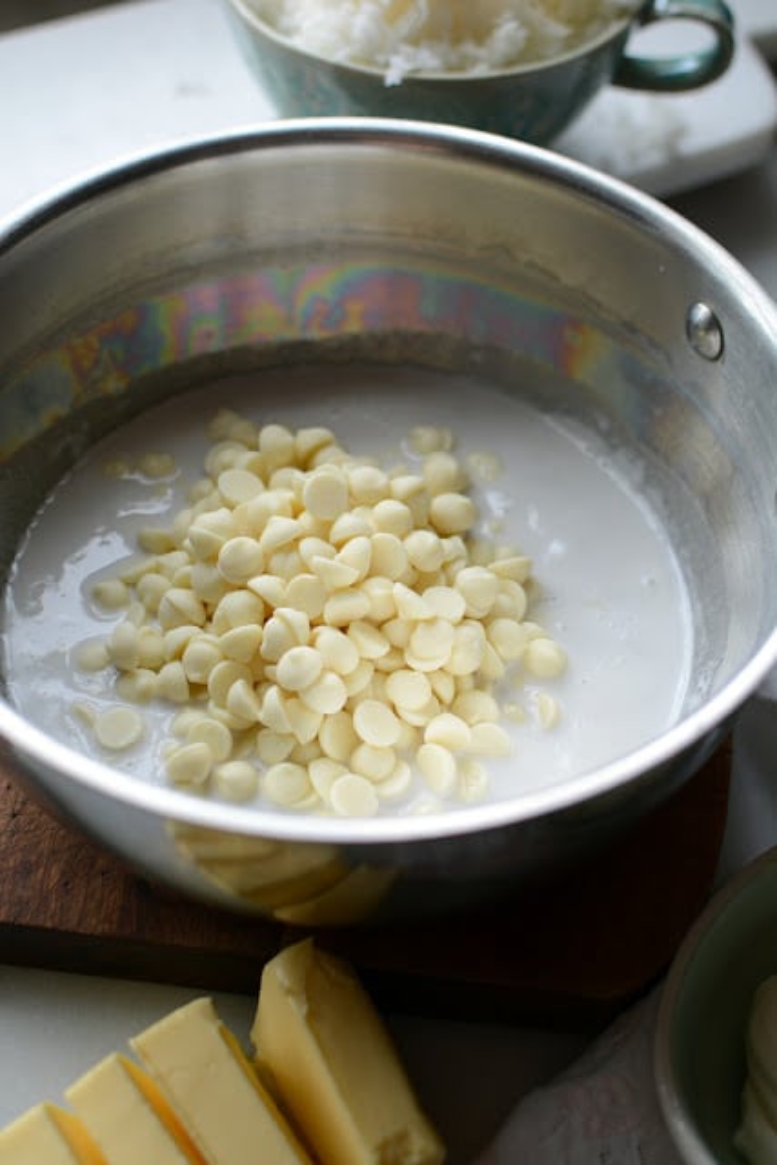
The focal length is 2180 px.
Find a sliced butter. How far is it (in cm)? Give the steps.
Position in the image: (130, 1116)
Edge pixels: (82, 1076), (206, 1164)
Size in pixels = sqrt((206 - 82)^2 + (1164 - 1076)^2) = 152 px
Actual size ≈ 3.2 cm
Depth = focal length * actual size / size in pixels = 2180 * 3.2 / 152 = 45.9 cm
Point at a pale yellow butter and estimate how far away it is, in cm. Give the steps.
Position in the image: (215, 1089)
Edge pixels: (161, 1020), (277, 1164)
Size in pixels = sqrt((277 - 161)^2 + (1164 - 1020)^2) = 185 px
Actual size ≈ 3.9 cm
Depth = focal length * actual size / size in pixels = 2180 * 3.9 / 185 = 46.0 cm
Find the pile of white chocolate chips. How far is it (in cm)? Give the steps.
Position in the image: (322, 628)
Edge pixels: (93, 596), (559, 647)
Size in pixels = sqrt((559 - 93)^2 + (647 - 596)^2) = 469 px
Actual size ≈ 11.7 cm
Depth = focal length * actual size / size in pixels = 2180 * 11.7 / 469 = 54.4 cm
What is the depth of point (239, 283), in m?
0.621
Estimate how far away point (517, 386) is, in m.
0.633
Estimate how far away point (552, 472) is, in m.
0.612
